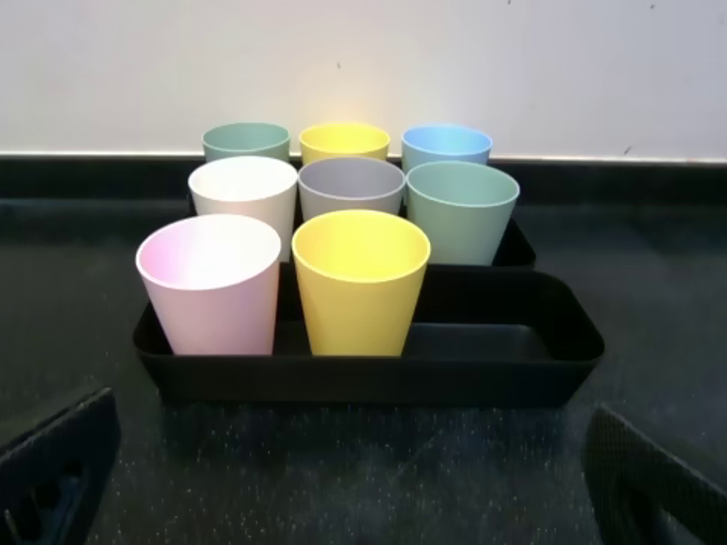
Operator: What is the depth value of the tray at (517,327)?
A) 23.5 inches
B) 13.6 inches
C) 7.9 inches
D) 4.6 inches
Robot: B)
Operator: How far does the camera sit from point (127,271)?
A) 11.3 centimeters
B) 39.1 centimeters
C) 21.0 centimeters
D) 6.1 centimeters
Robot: B)
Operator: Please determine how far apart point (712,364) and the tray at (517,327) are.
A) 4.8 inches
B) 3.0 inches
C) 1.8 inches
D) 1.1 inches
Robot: A)
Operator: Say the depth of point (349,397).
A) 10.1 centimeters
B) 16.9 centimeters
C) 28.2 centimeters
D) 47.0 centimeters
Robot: C)
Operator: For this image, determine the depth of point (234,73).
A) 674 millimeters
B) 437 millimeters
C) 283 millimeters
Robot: B)
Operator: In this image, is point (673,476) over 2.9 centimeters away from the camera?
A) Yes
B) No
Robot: A)
